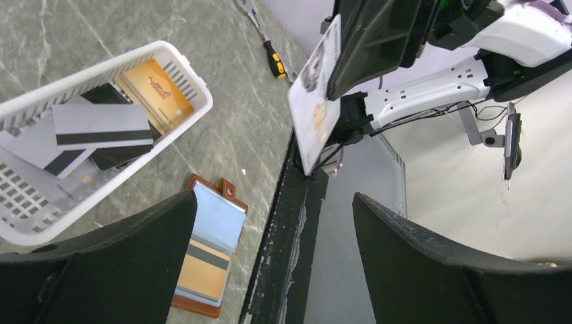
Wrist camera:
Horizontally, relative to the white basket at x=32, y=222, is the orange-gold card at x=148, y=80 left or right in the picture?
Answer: right
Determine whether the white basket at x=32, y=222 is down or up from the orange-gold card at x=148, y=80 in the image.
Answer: down
